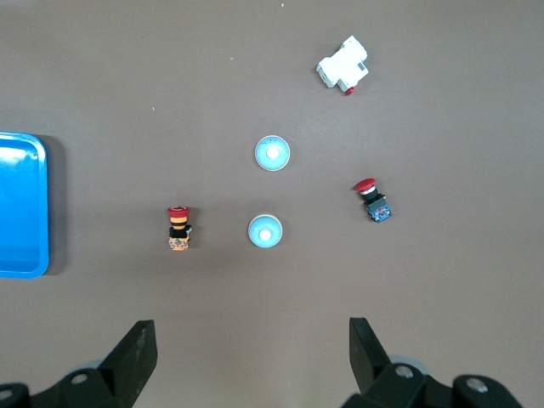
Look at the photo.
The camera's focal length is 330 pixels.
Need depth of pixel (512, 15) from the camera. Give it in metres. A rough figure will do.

0.58m

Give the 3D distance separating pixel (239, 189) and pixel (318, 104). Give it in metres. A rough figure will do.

0.21m

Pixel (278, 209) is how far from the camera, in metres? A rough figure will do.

0.62m

